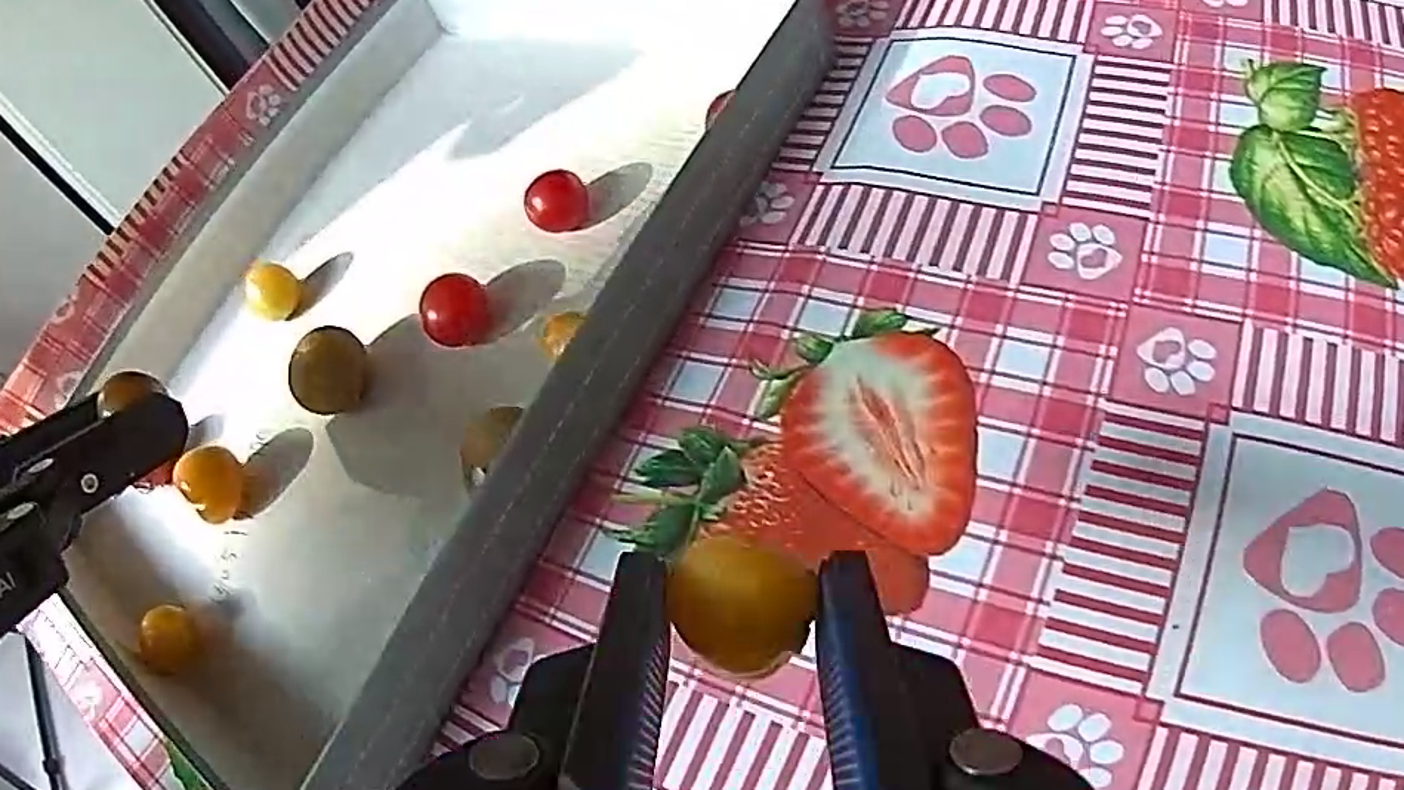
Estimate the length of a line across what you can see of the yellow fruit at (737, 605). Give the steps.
Real size ≈ 1.7 cm
Edges: (716, 666), (759, 543)
Size in pixels = √((759 − 716)² + (666 − 543)²) = 130 px
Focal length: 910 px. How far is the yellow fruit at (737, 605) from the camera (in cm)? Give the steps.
Distance from the camera = focal length × real size ÷ size in pixels = 910 × 1.7 ÷ 130 = 11.9 cm
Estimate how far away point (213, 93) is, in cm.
118.6
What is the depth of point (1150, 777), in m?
0.153
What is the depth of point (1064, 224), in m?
0.231
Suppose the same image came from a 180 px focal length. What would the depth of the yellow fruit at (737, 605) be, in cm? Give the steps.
Distance from the camera = focal length × real size ÷ size in pixels = 180 × 1.7 ÷ 130 = 2.4 cm
